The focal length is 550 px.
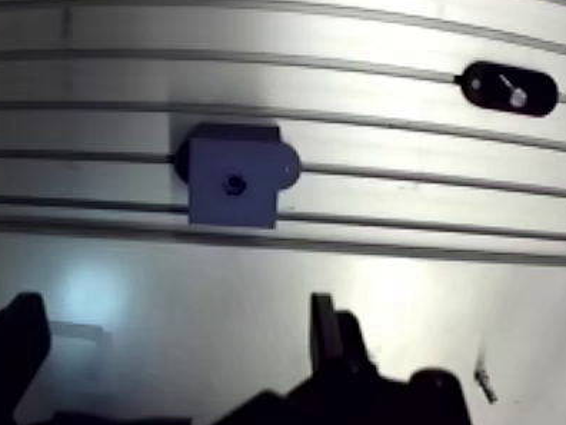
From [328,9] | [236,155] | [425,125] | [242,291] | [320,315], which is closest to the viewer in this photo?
[320,315]

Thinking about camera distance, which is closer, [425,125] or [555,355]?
[425,125]

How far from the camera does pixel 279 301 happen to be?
55.7cm

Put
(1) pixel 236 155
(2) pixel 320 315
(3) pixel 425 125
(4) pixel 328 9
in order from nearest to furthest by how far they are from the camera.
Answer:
(2) pixel 320 315, (1) pixel 236 155, (4) pixel 328 9, (3) pixel 425 125

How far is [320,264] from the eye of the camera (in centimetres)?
54.3

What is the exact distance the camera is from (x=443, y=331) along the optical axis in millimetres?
572

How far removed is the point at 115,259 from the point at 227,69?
21.8cm

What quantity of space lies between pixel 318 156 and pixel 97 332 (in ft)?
0.982

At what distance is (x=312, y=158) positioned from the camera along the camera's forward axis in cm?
51.5

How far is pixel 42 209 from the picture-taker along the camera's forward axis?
52.4cm

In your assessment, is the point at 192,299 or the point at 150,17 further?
the point at 192,299

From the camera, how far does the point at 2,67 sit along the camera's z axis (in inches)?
18.52

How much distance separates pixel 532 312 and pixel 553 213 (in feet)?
0.378

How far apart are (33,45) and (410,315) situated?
47.0 centimetres

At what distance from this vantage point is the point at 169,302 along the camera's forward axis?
1.809ft

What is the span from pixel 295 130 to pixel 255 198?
89 millimetres

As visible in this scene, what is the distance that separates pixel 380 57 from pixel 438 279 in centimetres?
23.2

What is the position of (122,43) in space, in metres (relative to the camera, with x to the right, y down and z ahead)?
(-0.146, -0.156, 0.471)

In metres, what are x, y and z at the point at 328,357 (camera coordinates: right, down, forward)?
(0.011, 0.035, 0.129)

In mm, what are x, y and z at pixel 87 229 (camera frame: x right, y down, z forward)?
(-196, 16, 529)

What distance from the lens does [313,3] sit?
0.468 m

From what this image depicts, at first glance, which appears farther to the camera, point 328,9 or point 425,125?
point 425,125

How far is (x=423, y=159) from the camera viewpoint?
0.518 metres
